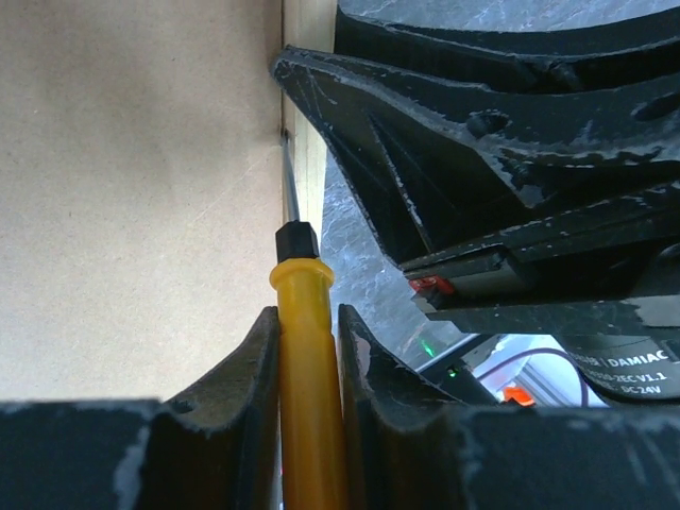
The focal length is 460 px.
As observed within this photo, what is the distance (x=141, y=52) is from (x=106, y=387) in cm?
15.0

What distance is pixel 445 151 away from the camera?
125 mm

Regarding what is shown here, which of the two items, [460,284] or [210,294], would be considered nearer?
[460,284]

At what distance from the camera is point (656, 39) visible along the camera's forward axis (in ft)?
0.322

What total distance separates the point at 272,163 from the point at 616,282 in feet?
0.424

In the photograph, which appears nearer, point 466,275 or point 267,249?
point 466,275

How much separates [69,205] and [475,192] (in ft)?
0.407

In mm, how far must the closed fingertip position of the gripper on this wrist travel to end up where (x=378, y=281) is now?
167

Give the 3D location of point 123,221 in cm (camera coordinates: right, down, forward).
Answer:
(-7.6, -1.2, 15.7)

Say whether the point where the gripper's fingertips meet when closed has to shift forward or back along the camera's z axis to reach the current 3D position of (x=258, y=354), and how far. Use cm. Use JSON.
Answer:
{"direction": "back", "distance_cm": 5.1}

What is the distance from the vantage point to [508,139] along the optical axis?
0.096m

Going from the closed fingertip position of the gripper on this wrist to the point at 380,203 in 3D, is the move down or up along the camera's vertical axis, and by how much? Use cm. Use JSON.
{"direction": "up", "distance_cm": 3.7}

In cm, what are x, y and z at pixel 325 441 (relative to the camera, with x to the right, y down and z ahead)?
(-0.3, 4.1, 10.0)

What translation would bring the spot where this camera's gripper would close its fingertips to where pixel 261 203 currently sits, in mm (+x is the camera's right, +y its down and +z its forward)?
(-24, -41, 44)

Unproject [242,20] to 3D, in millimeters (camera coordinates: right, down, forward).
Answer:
(-30, -73, 141)

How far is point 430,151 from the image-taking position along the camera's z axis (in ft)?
0.423

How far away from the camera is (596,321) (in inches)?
3.79

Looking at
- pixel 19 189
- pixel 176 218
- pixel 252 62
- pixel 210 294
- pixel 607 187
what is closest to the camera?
pixel 607 187

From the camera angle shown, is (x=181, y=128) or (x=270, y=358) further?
(x=181, y=128)

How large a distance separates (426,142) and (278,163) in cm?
7.7

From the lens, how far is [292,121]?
0.172 metres

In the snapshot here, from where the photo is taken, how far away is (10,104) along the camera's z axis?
115mm

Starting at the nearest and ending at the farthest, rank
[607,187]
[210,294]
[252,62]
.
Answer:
[607,187] < [252,62] < [210,294]

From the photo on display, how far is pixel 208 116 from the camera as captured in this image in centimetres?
15.3

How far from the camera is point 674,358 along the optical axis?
108 mm

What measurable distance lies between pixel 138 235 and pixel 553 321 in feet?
0.450
